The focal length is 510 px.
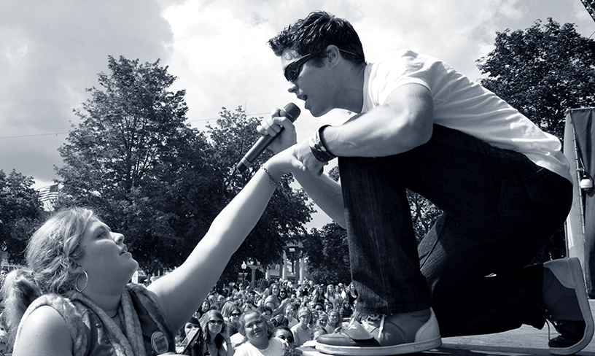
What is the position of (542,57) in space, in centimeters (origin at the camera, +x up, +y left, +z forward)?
(573, -1165, 2412)

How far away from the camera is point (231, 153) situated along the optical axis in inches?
1110

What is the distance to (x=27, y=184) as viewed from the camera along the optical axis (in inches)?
1487

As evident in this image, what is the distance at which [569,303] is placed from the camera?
1.87 m

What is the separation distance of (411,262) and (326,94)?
29.4 inches

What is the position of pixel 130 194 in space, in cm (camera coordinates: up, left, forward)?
(-72, 733, 2234)

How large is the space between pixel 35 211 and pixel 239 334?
33.1m

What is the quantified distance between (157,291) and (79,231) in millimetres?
389

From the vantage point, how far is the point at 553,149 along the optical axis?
1.78m

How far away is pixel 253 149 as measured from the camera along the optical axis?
2539 mm

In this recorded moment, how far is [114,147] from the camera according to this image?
23812 mm

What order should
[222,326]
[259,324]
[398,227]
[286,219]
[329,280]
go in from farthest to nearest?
[329,280], [286,219], [222,326], [259,324], [398,227]

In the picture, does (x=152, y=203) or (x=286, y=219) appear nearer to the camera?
(x=152, y=203)

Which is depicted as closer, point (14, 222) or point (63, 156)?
point (63, 156)

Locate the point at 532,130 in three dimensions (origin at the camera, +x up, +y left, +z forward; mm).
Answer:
(166, -832, 1798)

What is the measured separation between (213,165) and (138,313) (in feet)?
83.2

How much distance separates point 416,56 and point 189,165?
959 inches

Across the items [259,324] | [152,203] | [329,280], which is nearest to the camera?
[259,324]

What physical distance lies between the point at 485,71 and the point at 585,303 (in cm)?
2505

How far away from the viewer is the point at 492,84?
24.1 metres

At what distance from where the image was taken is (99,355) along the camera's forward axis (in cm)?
173

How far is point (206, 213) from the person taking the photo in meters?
25.5

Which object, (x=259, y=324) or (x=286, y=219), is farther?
(x=286, y=219)
